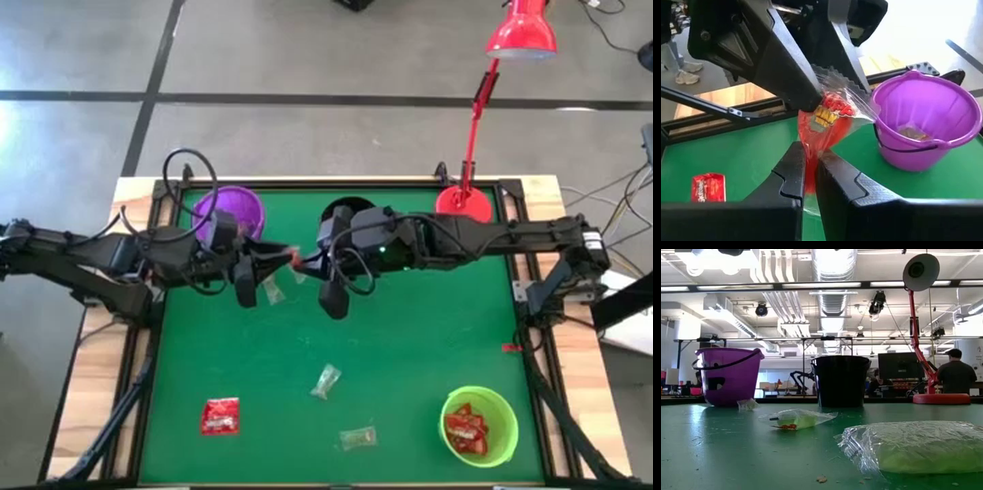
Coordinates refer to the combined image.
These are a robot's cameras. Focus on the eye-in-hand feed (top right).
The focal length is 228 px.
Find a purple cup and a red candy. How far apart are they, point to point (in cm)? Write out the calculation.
Purple cup: at (926, 113), depth ≈ 45.5 cm
Red candy: at (814, 144), depth ≈ 9.6 cm
Offset across the image ≈ 26.3 cm
Depth offset = 45.5 − 9.6 = 35.9 cm
Distance = √(offset across the image² + depth offset²) = √(26.3² + 35.9²) = 44.5 cm
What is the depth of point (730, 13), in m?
0.11
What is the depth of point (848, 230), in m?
0.06
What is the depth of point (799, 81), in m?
0.09
